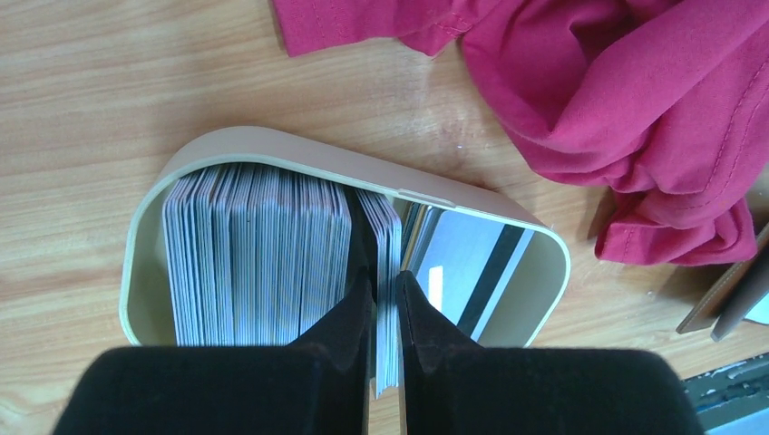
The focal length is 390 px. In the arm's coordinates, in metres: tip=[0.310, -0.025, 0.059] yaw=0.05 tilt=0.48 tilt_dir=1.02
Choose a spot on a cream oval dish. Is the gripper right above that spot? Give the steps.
Cream oval dish: pixel (272, 145)
Going straight down, the gripper lands at: (362, 212)
Offset right in the picture ≈ -0.038 m
Offset up in the picture ≈ 0.045 m
Picture right, in the arm's axes = (cos(yaw), sin(yaw)) = (cos(0.05), sin(0.05)) = (0.999, 0.050)
Picture up, in the arm's axes = (-sin(yaw), cos(yaw)) = (-0.050, 0.999)
Move = offset right · picture right + offset up · picture up = -0.038 · (0.999, 0.050) + 0.045 · (-0.050, 0.999) = (-0.040, 0.043) m
Target = tip + move = (0.310, -0.025) + (-0.040, 0.043) = (0.270, 0.018) m
Distance to move = √((-0.040)² + 0.043²) = 0.059 m
Lined up (within 0.02 m)? 0.059 ≥ 0.02, so no
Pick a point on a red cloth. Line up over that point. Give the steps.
Red cloth: pixel (618, 109)
Going straight down, the gripper lands at: (362, 212)
Offset right in the picture ≈ 0.072 m
Offset up in the picture ≈ 0.060 m
Picture right, in the arm's axes = (cos(yaw), sin(yaw)) = (cos(0.05), sin(0.05)) = (0.999, 0.050)
Picture up, in the arm's axes = (-sin(yaw), cos(yaw)) = (-0.050, 0.999)
Move = offset right · picture right + offset up · picture up = 0.072 · (0.999, 0.050) + 0.060 · (-0.050, 0.999) = (0.069, 0.064) m
Target = tip + move = (0.310, -0.025) + (0.069, 0.064) = (0.379, 0.039) m
Distance to move = √(0.069² + 0.064²) = 0.094 m
Lined up to begin with (within 0.02 m)? 0.094 ≥ 0.02, so no
